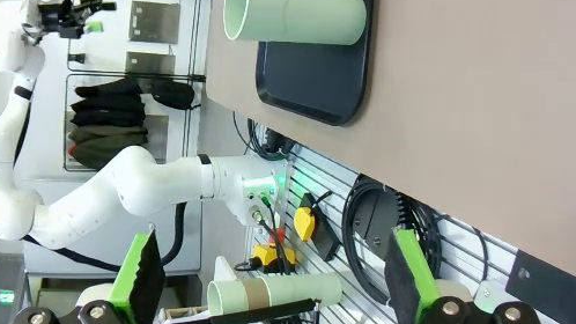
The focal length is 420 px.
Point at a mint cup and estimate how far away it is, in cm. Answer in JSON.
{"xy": [267, 7], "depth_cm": 43.4}
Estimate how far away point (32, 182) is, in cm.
395.1
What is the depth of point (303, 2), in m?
0.451
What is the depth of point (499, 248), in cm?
44.7
